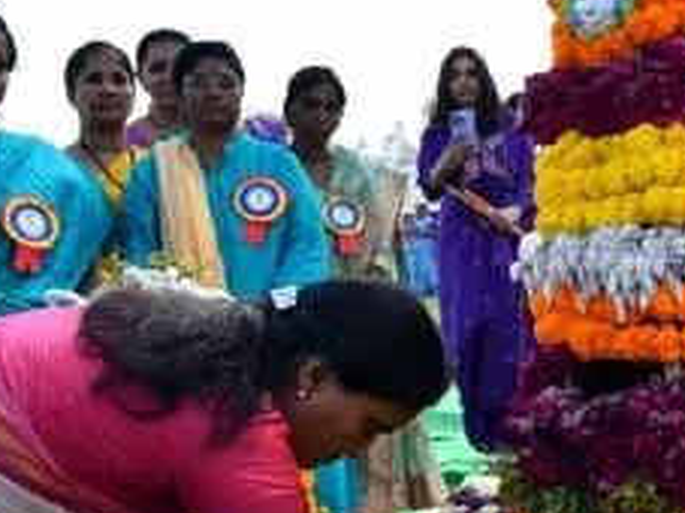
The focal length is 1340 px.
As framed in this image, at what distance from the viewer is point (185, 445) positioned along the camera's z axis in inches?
84.3

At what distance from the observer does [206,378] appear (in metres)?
2.16

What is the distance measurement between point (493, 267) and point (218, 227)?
6.70 feet

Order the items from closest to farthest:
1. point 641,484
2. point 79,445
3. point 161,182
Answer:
1. point 79,445
2. point 641,484
3. point 161,182

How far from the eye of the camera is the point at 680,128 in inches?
128

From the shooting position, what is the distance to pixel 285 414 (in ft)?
7.20

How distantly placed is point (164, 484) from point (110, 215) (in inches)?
103

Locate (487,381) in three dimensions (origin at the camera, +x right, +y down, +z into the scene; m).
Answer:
(0.72, 0.62, 6.63)

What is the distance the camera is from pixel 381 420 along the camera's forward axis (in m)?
2.18

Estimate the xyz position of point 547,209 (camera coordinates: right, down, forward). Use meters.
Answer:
(0.55, -0.13, 3.56)

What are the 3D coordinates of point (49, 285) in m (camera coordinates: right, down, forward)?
(-0.91, 0.09, 4.48)

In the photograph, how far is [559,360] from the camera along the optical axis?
3.62m

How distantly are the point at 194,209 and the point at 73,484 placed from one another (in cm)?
253

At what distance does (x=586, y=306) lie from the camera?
3.41m

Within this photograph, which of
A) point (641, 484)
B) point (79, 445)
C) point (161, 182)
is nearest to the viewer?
point (79, 445)

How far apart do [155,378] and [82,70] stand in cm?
301

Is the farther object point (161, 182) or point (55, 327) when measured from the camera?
point (161, 182)

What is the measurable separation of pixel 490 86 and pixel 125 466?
485cm

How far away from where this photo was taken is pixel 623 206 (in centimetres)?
329

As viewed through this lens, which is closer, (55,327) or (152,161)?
(55,327)

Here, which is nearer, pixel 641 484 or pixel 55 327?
pixel 55 327

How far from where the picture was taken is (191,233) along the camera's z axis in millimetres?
4711

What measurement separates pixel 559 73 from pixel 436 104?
3.37 metres
